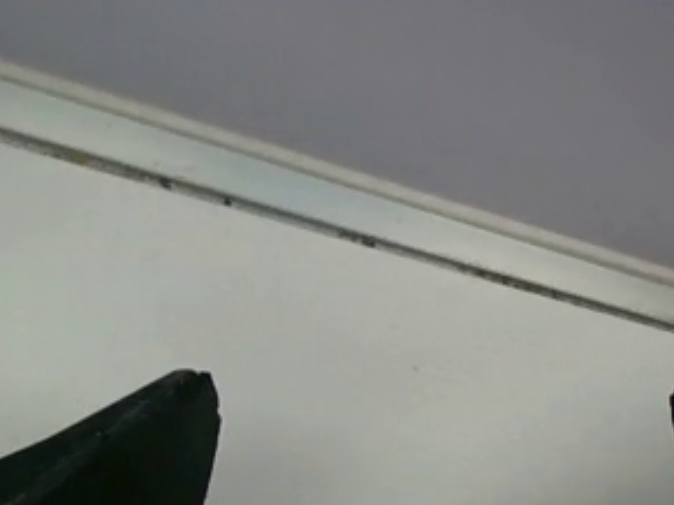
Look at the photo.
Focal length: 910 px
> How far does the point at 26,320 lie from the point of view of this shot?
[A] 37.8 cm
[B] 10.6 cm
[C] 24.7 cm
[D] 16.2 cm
A
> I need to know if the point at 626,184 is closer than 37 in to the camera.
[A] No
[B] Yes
B
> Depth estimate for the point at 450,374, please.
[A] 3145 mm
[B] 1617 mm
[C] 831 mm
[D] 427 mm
D
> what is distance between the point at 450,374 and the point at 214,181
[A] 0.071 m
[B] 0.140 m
B
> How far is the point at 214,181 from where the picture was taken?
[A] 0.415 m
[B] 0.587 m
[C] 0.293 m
A
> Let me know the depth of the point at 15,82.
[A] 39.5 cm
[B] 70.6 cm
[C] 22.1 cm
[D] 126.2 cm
A
